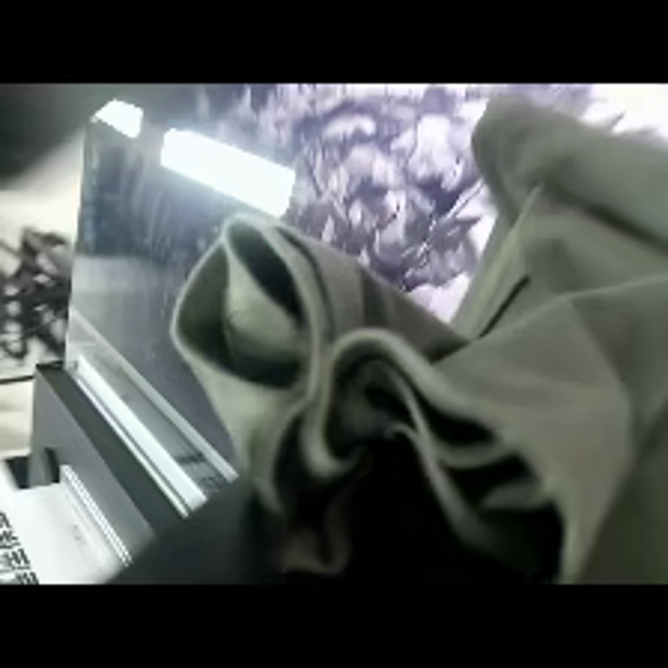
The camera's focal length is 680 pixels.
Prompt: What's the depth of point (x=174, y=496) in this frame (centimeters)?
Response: 66.9 cm

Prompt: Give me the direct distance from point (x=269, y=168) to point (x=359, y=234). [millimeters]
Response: 113 mm

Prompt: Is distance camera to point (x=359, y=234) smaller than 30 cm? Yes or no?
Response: No

